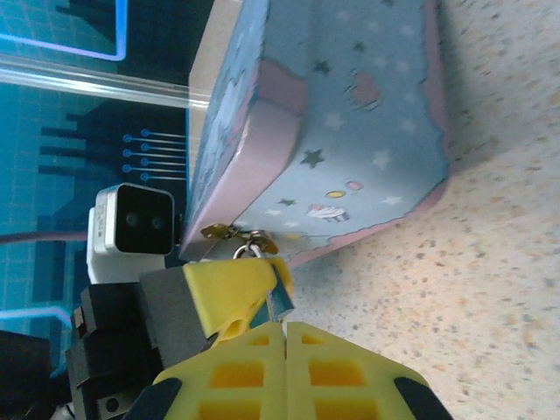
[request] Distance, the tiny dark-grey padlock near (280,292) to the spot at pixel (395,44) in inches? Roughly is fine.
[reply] 4 inches
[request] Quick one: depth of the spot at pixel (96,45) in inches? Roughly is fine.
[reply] 27 inches
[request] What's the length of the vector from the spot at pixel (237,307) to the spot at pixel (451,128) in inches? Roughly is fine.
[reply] 5 inches
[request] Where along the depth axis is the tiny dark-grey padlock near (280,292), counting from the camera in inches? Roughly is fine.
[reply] 6 inches
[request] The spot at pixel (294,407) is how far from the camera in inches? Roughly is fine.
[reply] 2 inches
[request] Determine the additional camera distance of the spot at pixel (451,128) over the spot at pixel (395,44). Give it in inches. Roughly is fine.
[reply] 1 inch
